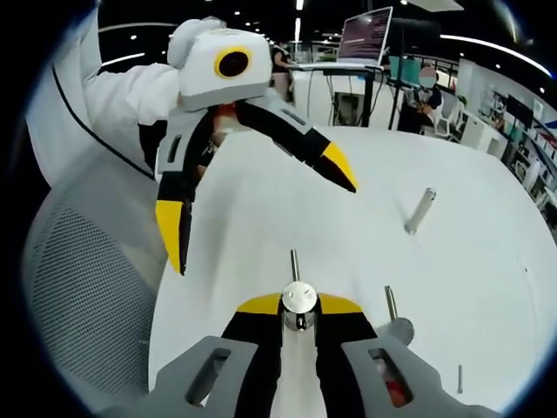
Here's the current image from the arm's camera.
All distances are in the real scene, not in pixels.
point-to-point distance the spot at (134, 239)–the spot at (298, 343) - 22 centimeters
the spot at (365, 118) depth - 67 centimeters
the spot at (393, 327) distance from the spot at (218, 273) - 16 centimeters
